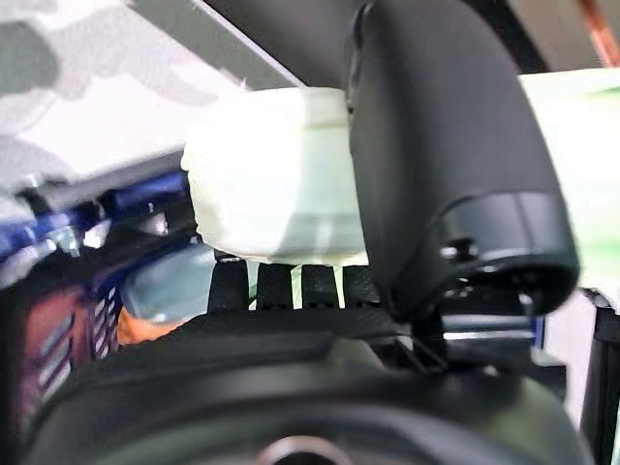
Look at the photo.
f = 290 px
Is the separation between point (172,141) and the camera under 7 in? (Y/N)
N
Depth estimate for point (209,99), please. Tell me briefly.
The range from the camera to point (209,99) is 17.9 in.
how far between point (209,99) and point (172,141)
Tell me briefly.
The direct distance between point (209,99) and point (172,141) works out to 3.5 in.
